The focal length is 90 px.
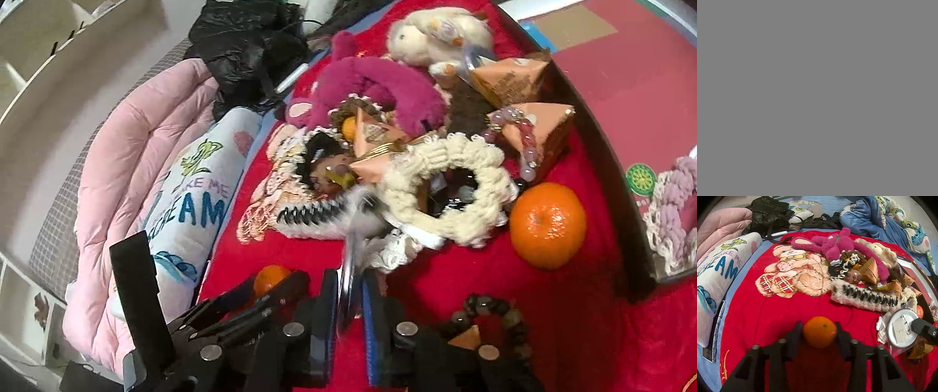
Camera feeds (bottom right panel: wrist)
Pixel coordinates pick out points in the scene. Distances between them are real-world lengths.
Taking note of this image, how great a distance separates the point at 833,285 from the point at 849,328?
0.063 m

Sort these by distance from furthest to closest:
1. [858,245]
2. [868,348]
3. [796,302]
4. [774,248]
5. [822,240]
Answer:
[774,248] > [822,240] > [858,245] > [796,302] > [868,348]

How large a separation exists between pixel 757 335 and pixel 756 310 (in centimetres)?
4.5

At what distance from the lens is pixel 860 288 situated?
12.5 cm

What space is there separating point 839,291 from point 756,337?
0.442 ft

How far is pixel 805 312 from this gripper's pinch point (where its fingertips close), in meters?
0.025

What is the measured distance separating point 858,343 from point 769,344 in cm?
10.6

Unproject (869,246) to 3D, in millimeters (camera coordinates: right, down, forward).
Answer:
(153, -156, 208)

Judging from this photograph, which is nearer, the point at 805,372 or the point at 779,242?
the point at 805,372

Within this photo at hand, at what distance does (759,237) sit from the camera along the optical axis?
1.187 ft

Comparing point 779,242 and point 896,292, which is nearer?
point 896,292

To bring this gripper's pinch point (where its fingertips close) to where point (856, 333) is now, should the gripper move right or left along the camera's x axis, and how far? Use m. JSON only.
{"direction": "right", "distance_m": 0.054}

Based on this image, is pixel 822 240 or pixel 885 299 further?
pixel 822 240

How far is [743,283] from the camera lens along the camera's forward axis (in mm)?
167

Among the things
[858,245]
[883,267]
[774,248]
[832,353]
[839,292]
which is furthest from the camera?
[774,248]

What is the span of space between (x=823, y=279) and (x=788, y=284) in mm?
68

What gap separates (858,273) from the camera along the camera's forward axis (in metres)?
0.161

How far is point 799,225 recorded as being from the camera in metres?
0.595

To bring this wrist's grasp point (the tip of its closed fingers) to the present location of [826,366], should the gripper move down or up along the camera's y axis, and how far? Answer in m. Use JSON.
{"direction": "down", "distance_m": 0.043}

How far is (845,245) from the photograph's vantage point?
20.0 centimetres

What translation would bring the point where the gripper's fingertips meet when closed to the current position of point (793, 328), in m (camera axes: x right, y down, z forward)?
(-0.032, 0.003, -0.014)

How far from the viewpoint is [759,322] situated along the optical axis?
11.6cm

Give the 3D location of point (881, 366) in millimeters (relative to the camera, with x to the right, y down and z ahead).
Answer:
(47, 49, 42)

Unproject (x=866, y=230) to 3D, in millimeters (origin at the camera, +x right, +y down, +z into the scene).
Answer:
(384, -542, 498)

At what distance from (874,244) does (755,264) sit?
0.368 metres

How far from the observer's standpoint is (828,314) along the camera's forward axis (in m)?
0.130

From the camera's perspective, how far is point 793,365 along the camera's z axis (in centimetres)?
8.6
